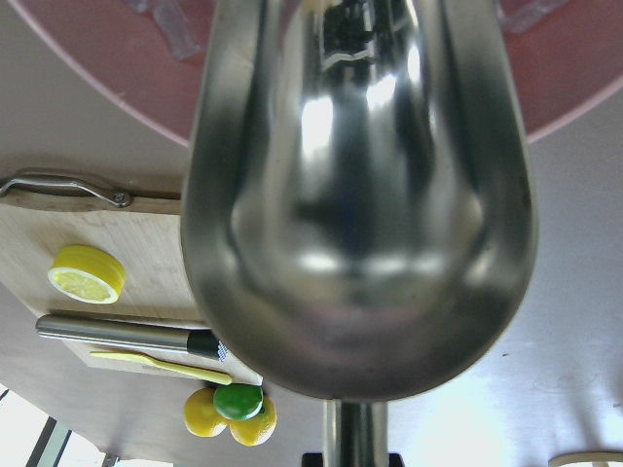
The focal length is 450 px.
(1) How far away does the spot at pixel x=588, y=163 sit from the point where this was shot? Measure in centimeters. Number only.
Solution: 26.7
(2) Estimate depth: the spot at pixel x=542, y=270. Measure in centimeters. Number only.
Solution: 35.1
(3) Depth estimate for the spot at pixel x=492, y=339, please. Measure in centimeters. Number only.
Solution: 13.5
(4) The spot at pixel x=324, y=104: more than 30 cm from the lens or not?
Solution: no
